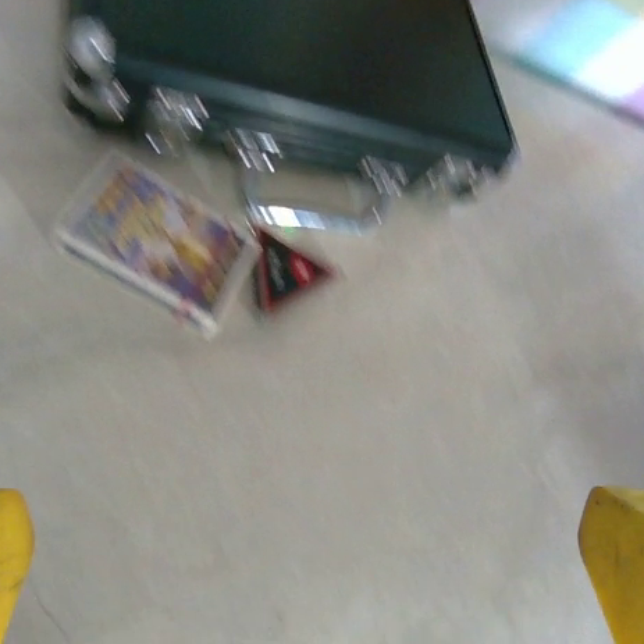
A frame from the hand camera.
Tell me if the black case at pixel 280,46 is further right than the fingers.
no
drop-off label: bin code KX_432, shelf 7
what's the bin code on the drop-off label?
KX_432
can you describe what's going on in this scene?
a dark case with shiny metal latches and a handle sits at the top of a pale surface, with a colourful rectangular item and a small red and black triangle beside it. two gripper tips poke in at the bottom corners, and the whole shot is a bit blurry.
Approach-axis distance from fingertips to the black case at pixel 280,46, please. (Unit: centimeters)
about 27.2 centimeters
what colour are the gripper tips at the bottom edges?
yellow
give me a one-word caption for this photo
tabletop
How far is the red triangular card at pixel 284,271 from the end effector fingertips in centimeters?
about 23.7 centimeters
